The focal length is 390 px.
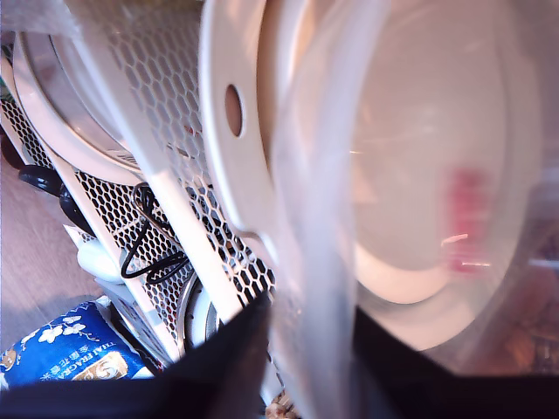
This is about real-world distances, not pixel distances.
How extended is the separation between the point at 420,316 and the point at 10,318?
98.9cm

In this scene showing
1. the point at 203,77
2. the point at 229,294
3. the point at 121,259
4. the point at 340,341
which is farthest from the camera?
the point at 121,259

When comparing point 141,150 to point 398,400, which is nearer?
point 398,400

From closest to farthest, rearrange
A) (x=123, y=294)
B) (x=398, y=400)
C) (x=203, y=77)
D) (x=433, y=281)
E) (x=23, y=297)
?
(x=398, y=400), (x=203, y=77), (x=433, y=281), (x=123, y=294), (x=23, y=297)

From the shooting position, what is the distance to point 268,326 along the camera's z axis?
0.397ft

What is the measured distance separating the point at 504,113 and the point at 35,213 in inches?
38.59

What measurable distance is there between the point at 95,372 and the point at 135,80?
0.731 metres

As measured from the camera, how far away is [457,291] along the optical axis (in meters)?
0.253

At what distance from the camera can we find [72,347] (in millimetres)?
818

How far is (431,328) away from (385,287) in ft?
0.142

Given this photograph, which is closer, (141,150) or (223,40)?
(223,40)

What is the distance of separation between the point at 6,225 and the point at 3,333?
0.795 ft

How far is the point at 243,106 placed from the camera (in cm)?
15.4

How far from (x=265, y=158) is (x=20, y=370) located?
2.954ft

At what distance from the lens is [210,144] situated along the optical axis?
148 millimetres

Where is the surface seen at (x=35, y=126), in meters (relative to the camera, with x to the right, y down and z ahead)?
(-0.298, -0.107, 0.465)

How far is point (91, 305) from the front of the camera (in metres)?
0.939

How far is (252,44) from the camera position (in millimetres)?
155

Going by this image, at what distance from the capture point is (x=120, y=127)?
24.1cm

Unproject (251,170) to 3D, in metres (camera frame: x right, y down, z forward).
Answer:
(-0.015, -0.018, 0.155)

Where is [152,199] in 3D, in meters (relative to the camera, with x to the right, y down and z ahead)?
(-0.200, -0.026, 0.577)

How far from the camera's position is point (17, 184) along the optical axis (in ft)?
2.944

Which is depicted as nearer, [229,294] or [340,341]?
[340,341]
